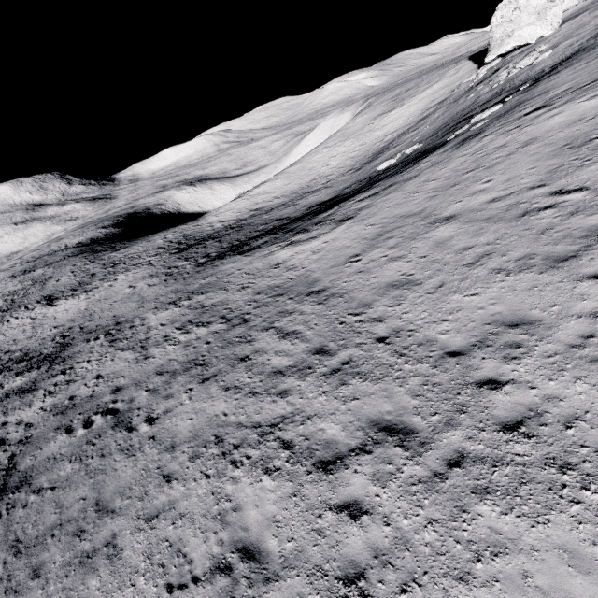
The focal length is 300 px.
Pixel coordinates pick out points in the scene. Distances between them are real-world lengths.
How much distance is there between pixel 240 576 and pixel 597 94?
2299 cm

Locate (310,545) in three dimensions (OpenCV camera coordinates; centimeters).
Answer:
(24, 498, 605)

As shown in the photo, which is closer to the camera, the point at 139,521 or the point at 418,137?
the point at 139,521

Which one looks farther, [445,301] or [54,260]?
[54,260]

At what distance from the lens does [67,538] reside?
879 cm

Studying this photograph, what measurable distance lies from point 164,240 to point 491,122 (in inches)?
1865

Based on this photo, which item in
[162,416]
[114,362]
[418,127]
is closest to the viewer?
[162,416]

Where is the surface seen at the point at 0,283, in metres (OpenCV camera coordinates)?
(-61.34, -3.17, 61.44)

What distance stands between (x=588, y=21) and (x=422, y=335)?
1564 inches

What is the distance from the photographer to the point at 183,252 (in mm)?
39719

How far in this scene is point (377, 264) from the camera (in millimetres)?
13227

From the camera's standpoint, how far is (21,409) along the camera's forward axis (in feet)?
56.5

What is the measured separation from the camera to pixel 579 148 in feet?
38.8

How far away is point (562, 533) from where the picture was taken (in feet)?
15.1

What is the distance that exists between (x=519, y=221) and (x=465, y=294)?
3873 mm

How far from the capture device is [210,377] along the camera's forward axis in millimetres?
12398

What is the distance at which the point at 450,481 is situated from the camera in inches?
228

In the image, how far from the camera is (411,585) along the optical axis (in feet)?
16.3

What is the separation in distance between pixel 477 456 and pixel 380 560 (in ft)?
8.72

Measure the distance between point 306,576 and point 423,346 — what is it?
598 centimetres

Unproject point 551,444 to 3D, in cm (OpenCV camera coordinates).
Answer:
(466, 268, 551)

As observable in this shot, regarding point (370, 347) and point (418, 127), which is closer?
point (370, 347)

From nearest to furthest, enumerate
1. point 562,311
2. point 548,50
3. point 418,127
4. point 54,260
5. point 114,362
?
1. point 562,311
2. point 114,362
3. point 548,50
4. point 418,127
5. point 54,260
